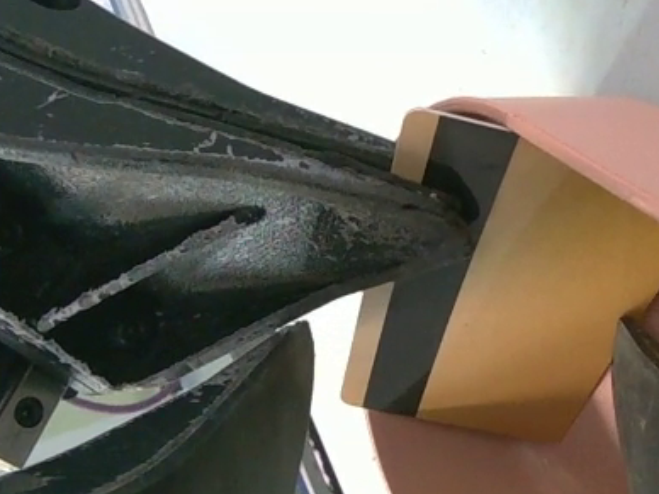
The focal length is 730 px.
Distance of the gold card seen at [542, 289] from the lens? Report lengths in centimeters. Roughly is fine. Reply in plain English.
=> The photo places the gold card seen at [542, 289] at a depth of 13cm.
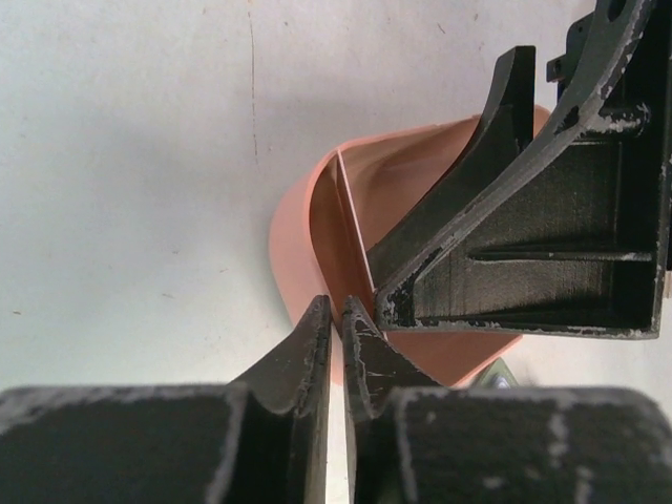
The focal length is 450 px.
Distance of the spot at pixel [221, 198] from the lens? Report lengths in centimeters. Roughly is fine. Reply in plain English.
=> The photo places the spot at pixel [221, 198] at a depth of 18cm.
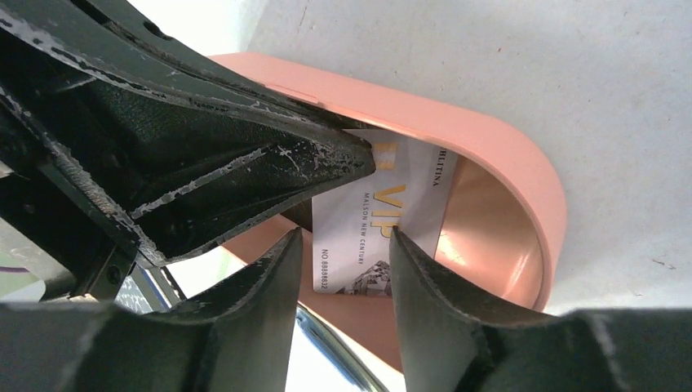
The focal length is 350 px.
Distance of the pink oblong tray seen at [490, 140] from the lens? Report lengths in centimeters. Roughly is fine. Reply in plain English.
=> The photo places the pink oblong tray seen at [490, 140] at a depth of 10cm.
